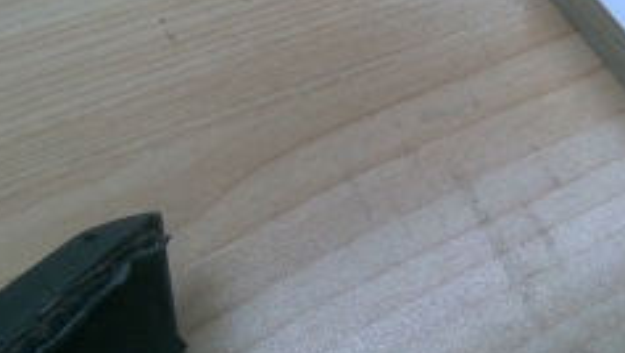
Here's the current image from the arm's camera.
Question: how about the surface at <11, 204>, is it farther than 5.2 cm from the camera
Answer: yes

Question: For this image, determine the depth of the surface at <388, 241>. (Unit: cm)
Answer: Looks like 10.3 cm.

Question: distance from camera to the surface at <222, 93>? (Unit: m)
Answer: 0.123 m.

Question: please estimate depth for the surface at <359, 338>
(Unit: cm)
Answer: About 9.5 cm from the camera.

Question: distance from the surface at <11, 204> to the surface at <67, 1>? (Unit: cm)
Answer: I'd say 5.2 cm.

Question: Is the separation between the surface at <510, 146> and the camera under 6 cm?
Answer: no

